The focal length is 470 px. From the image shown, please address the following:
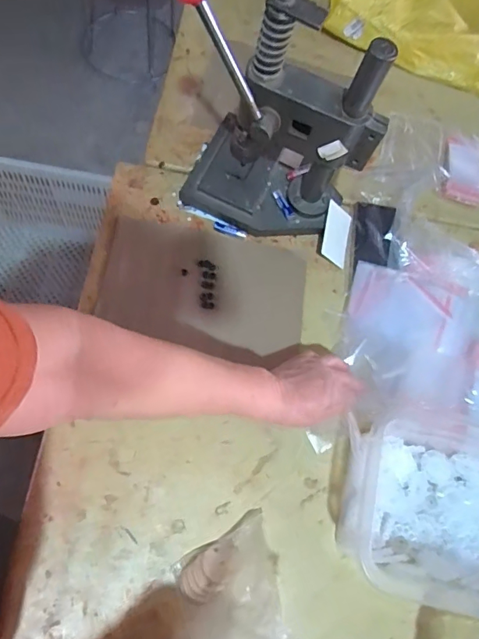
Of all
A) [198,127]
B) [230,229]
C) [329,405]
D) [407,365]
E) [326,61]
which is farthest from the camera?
[326,61]

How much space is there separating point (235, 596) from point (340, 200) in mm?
554

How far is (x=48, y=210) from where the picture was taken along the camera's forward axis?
1.34 metres

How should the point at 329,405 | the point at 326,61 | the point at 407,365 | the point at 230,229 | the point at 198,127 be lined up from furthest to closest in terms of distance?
the point at 326,61
the point at 198,127
the point at 230,229
the point at 407,365
the point at 329,405

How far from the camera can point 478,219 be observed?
770mm

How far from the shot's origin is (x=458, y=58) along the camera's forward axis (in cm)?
84.4

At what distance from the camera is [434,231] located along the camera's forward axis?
2.324 feet

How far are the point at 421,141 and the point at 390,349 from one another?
15.66 inches

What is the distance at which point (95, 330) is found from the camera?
34.2 cm

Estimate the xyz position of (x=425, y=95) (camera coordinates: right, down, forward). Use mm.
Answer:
(351, -423, 858)

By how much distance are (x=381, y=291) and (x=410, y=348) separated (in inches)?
3.75

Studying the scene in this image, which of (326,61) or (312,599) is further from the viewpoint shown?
(326,61)

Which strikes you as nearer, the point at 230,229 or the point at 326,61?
the point at 230,229

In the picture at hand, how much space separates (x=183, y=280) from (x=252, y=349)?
136 mm

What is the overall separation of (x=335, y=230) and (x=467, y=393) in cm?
29.0

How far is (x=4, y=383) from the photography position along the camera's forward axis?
0.882 feet

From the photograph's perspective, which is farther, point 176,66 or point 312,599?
point 176,66

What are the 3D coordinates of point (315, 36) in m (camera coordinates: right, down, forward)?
(0.143, -0.532, 0.856)

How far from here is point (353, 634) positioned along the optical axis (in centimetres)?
54.5

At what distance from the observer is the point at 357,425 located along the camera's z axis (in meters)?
0.59

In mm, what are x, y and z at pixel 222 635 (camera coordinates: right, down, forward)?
(-18, 346, 522)

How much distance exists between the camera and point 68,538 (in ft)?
1.76

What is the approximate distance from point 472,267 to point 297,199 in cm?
27.0
